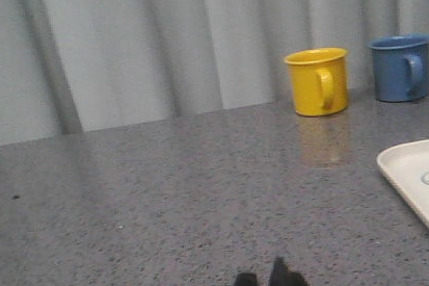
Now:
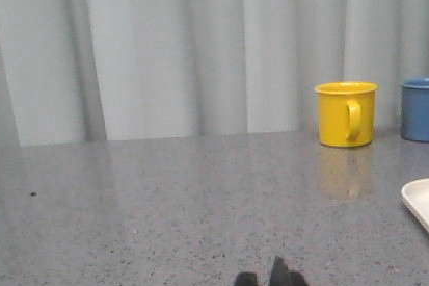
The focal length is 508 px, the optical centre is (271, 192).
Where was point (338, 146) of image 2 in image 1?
[313, 115]
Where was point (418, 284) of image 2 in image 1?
[398, 254]
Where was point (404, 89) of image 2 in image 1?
[374, 51]
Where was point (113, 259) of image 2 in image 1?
[103, 258]
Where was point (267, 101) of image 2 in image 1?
[239, 75]
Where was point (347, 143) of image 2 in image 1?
[322, 111]
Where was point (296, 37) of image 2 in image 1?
[262, 7]
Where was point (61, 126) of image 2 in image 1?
[35, 121]
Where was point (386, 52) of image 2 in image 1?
[354, 13]
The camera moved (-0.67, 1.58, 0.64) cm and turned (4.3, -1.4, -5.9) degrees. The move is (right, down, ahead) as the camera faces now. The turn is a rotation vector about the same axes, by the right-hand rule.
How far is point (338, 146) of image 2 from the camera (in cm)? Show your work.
Match in image 1: (313, 115)
Lens distortion: small
Corrected for the turn = (313, 115) rotated by (-4.3, 1.4, 5.9) degrees = (331, 159)
Disparity in y = 159 - 146 = 13 px
Pixels from centre = 159 - 192 = -33 px
Depth = (focal length * move down - pixels from centre * move ahead) / disparity = (508 * 1.58 - (-33) * 0.64) / 13 = (802.64 - (-21.12)) / 13 = 823.76 / 13 = 63.4 cm
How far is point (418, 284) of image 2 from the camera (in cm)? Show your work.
Match in image 1: (398, 254)
Lens distortion: small
Corrected for the turn = (398, 254) rotated by (-4.3, 1.4, 5.9) degrees = (404, 307)
Disparity in y = 307 - 284 = 23 px
Pixels from centre = 307 - 192 = 115 px
Depth = (focal length * move down - pixels from centre * move ahead) / disparity = (508 * 1.58 - 115 * 0.64) / 23 = (802.64 - 73.6) / 23 = 729.04 / 23 = 31.7 cm
